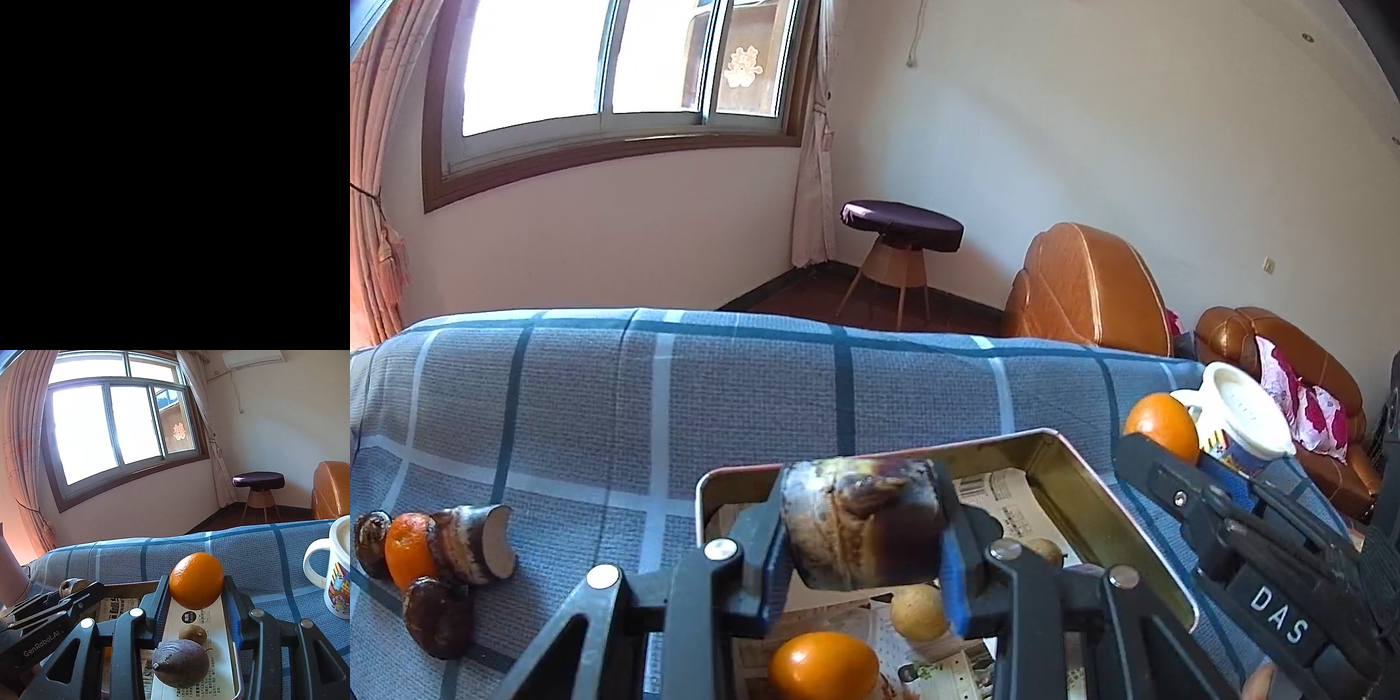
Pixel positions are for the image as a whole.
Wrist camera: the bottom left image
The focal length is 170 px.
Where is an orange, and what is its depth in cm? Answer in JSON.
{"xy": [196, 581], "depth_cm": 10.4}
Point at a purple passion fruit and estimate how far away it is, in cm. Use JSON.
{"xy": [181, 663], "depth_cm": 10.7}
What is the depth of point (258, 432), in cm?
179.8
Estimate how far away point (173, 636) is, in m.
0.178
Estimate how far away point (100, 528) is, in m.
1.159
